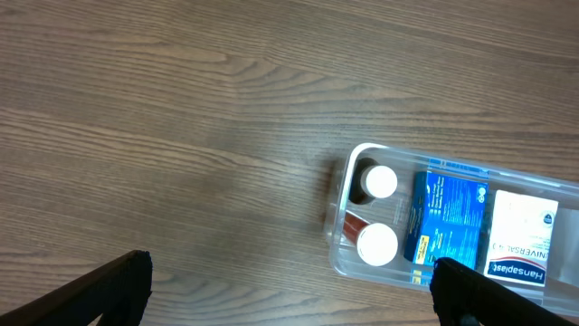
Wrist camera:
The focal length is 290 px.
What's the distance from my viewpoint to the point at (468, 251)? 14.0 inches
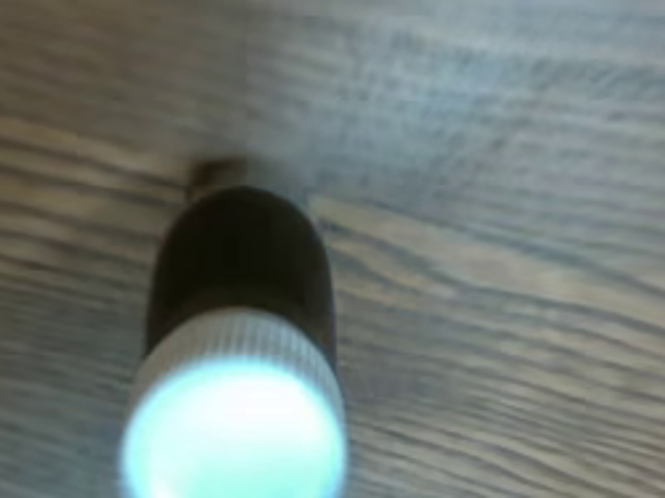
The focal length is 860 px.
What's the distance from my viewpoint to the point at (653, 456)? 9.1 inches
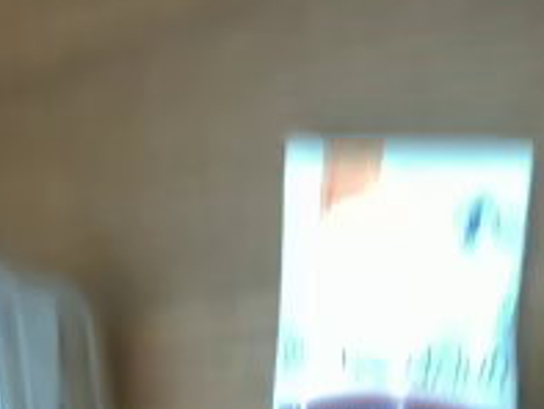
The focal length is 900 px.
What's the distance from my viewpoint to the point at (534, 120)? 12.5 inches
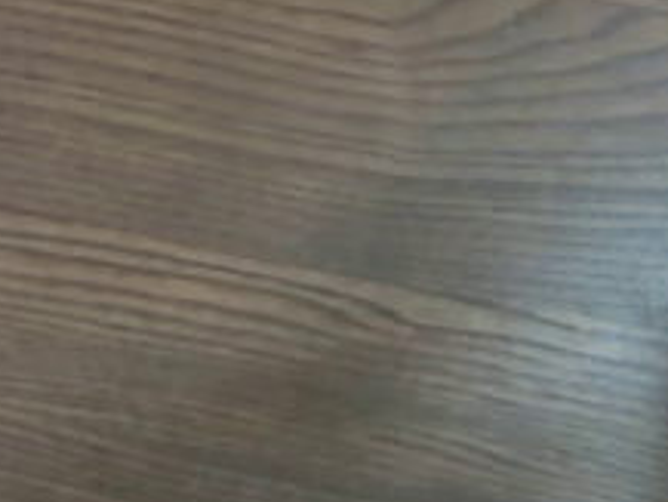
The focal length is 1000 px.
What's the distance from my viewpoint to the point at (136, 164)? 15.8 inches
